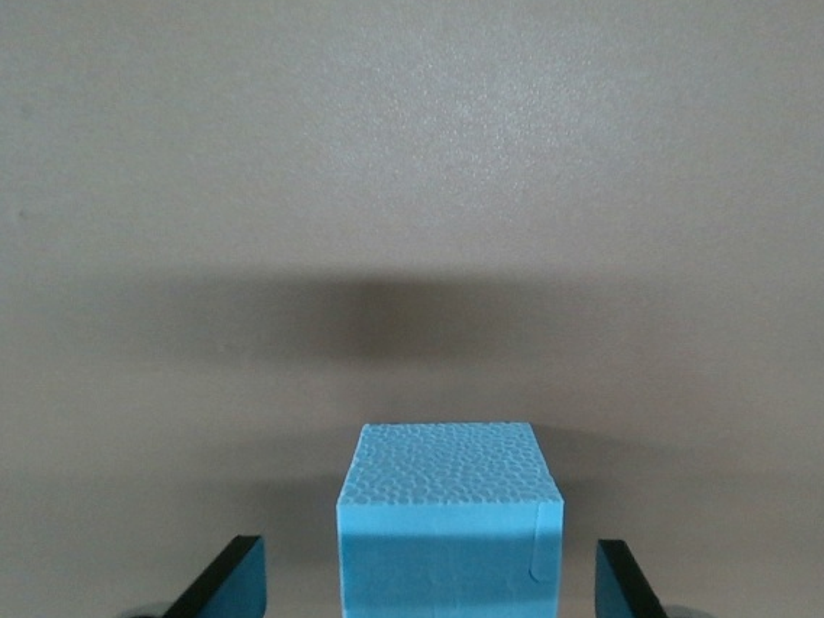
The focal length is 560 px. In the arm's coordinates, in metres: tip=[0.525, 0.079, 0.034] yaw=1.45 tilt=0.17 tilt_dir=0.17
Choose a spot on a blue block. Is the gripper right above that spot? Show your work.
Blue block: pixel (449, 505)
Going straight down, the gripper lands at: (432, 549)
Error right in the image ~ 0.005 m
Error up in the image ~ 0.025 m
Image right, in the arm's axes = (cos(yaw), sin(yaw)) = (cos(1.45), sin(1.45)) = (0.121, 0.993)
Image up, in the arm's axes = (-sin(yaw), cos(yaw)) = (-0.993, 0.121)
Move = error right * image right + error up * image up = 0.005 * (0.121, 0.993) + 0.025 * (-0.993, 0.121) = (-0.024, 0.008) m
Goal = tip + move = (0.525, 0.079) + (-0.024, 0.008) = (0.501, 0.087) m
Distance to move = sqrt((-0.024)**2 + 0.008**2) = 0.025 m
Lined up (within 0.02 m)? 0.025 >= 0.02, so no
